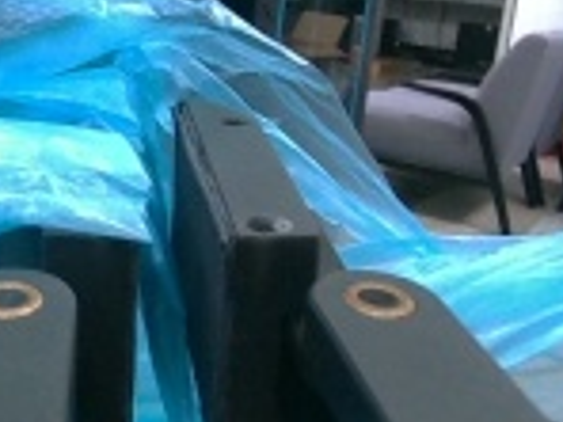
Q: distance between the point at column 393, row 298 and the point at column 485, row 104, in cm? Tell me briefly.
My estimate is 355.5 cm.
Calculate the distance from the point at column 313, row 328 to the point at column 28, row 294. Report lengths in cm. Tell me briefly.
Roughly 2.5 cm.
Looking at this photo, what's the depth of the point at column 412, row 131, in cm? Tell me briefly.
Around 338.3 cm.
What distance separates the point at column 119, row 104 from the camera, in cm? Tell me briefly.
Maybe 11.6 cm.
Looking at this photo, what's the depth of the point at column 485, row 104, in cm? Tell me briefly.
I'd estimate 352.2 cm.
